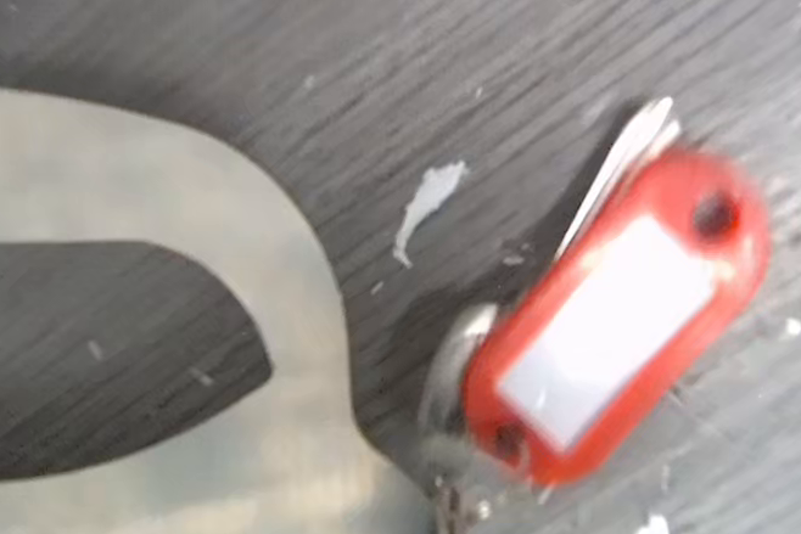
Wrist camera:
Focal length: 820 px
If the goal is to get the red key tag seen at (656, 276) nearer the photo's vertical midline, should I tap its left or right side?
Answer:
right
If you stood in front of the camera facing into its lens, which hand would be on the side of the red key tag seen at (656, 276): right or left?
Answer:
left
